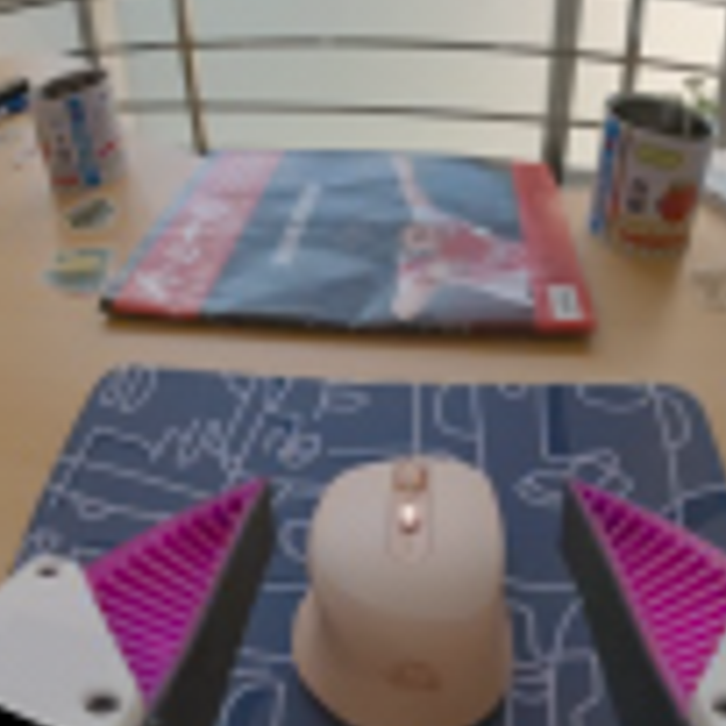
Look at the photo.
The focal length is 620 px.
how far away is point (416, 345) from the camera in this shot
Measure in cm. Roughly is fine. It's 32 centimeters away.
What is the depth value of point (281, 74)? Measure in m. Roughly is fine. 1.75 meters.
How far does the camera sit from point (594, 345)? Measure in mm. Point (594, 345) sits about 314 millimeters away.
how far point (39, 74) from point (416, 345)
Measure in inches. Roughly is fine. Somewhere around 31 inches.
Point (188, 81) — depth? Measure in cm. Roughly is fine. About 176 centimeters from the camera.
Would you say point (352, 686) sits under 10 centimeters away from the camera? No.
